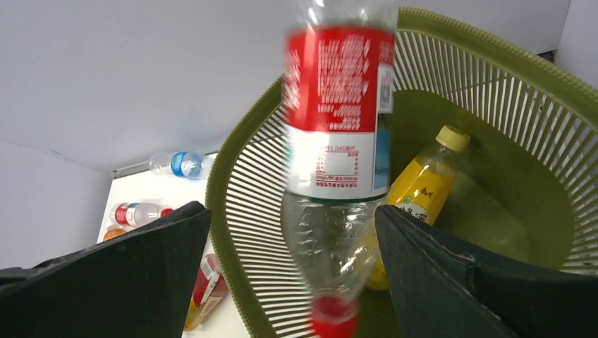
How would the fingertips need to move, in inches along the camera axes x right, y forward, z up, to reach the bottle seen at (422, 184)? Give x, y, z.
[5.4, 6.9, 0.0]
